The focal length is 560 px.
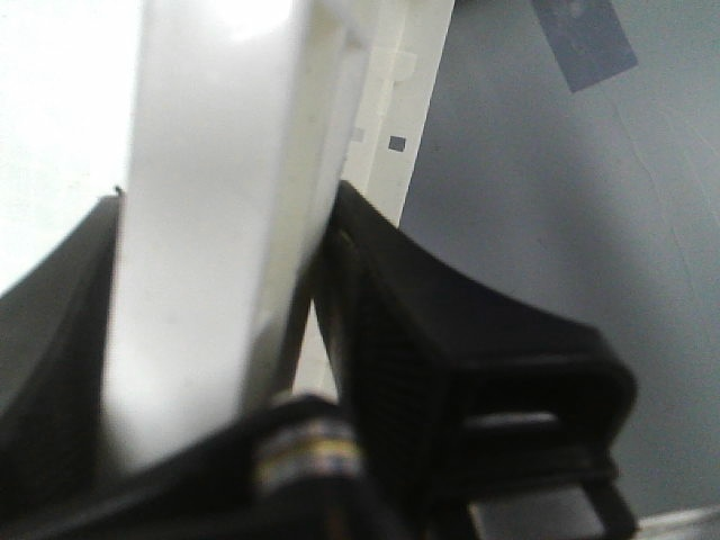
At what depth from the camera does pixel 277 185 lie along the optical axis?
0.253 feet

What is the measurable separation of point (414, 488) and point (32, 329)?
0.052 meters

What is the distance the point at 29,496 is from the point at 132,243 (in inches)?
1.30

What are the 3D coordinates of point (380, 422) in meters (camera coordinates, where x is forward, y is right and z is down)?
(0.083, 0.003, 0.026)

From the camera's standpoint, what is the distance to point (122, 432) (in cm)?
8.3

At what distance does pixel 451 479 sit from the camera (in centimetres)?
6.4

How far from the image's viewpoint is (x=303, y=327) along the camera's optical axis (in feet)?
0.384

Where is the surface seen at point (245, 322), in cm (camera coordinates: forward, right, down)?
(8.0, -1.6, 1.0)

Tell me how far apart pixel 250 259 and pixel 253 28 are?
3.0 centimetres

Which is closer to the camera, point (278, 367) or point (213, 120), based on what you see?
point (213, 120)

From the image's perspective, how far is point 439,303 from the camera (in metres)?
0.073

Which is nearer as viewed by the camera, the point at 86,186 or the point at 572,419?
the point at 572,419

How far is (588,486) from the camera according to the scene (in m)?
0.065

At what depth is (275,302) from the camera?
0.089m

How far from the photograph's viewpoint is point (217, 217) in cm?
7.6

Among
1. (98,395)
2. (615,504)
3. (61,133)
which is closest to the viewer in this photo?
(615,504)

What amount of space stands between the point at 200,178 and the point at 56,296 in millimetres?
26

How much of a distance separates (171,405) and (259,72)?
48mm

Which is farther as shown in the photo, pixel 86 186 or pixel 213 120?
pixel 86 186

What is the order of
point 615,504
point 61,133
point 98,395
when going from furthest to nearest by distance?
point 61,133 → point 98,395 → point 615,504

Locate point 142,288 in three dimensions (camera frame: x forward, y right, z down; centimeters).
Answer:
(8.0, -3.1, 0.5)

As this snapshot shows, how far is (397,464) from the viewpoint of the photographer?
0.075 m
